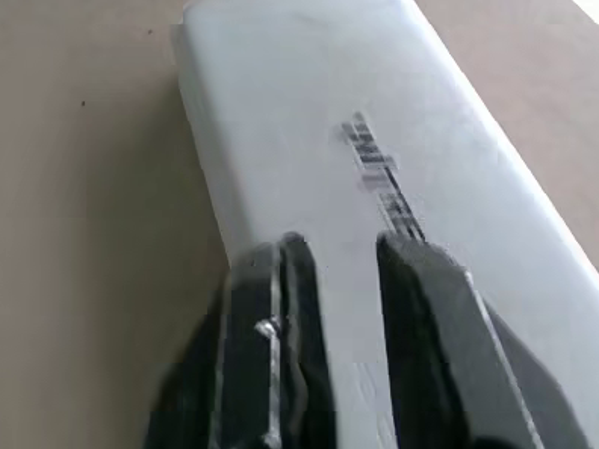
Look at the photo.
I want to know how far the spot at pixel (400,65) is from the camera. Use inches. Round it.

7

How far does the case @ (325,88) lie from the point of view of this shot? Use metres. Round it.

0.16

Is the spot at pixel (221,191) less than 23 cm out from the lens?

yes

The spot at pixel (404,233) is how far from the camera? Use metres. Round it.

0.13

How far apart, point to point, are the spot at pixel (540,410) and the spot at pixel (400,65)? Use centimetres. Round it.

13

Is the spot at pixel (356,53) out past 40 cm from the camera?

no

